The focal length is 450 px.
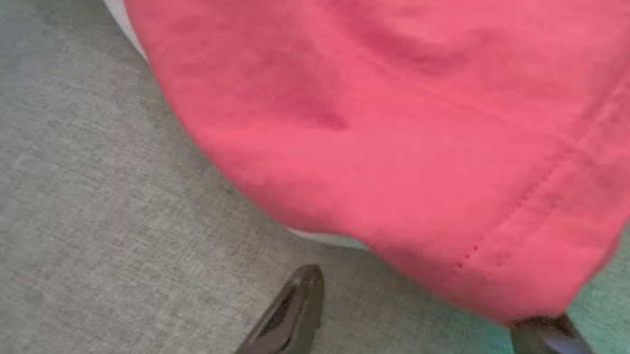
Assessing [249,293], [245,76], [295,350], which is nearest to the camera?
[295,350]

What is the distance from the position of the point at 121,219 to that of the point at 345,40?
8.1 cm

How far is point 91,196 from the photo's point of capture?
12.9cm

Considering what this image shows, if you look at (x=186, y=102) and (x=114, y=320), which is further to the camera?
(x=186, y=102)

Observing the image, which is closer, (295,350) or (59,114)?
(295,350)

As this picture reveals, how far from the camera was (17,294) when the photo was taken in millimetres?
115

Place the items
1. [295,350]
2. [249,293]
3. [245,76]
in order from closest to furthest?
1. [295,350]
2. [249,293]
3. [245,76]

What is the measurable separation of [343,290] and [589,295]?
0.061 metres

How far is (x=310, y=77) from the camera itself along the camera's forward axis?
12.6cm

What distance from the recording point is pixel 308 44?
12.8 centimetres

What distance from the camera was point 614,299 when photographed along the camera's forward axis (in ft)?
0.315

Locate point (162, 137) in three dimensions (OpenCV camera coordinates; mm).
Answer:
(-41, -10, 138)

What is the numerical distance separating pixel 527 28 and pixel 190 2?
93 millimetres

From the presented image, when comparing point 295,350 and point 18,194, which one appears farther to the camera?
point 18,194

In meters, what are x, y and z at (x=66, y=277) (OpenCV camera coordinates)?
(-0.058, 0.024, 0.116)

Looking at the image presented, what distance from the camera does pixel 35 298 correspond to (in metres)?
0.114

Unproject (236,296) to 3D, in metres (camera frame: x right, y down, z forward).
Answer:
(-0.018, 0.028, 0.107)

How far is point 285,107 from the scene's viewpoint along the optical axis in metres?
0.126

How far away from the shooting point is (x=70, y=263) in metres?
0.118

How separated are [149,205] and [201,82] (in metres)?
0.036

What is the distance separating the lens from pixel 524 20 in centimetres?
12.5

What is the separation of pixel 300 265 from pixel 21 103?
0.102 meters

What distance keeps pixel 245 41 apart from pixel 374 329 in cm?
8.3
